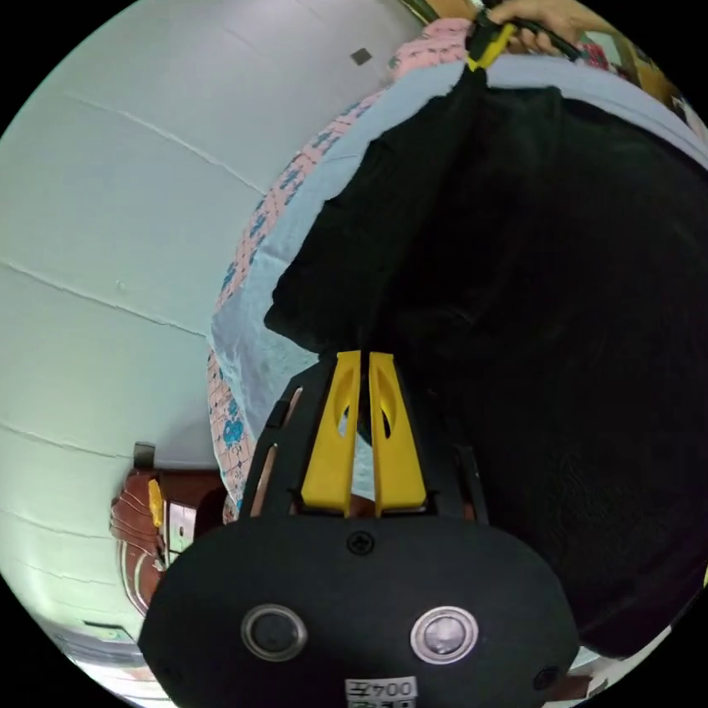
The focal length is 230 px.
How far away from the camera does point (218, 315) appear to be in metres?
0.728

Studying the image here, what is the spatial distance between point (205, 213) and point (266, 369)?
85.8cm

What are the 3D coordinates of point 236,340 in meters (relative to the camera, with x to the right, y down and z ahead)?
(-0.336, -0.040, 0.628)

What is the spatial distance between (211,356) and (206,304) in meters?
0.346

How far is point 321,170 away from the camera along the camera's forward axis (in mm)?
636

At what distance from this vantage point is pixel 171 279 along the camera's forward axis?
0.834m

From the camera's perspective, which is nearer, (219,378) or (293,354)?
(293,354)

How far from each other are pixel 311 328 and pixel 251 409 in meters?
0.237

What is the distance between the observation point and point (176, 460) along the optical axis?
3.675ft

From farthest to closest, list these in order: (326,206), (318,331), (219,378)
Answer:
(219,378), (326,206), (318,331)

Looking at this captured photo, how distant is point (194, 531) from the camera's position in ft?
2.946

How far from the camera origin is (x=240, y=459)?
525 mm

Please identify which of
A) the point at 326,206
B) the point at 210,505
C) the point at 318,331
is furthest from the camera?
the point at 210,505

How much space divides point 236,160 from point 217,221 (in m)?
0.304

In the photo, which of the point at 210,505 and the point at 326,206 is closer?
the point at 326,206

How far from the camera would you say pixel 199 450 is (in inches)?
48.54

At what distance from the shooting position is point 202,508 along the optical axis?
3.290ft

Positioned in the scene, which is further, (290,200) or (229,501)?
(229,501)

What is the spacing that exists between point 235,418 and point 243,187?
1017mm

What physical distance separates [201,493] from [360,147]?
5.784 ft

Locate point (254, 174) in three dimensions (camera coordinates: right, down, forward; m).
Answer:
(-0.477, -0.857, 0.884)

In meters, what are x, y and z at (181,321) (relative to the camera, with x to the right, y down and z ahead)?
(-0.809, -0.158, 0.939)

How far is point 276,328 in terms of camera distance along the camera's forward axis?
46.2 cm
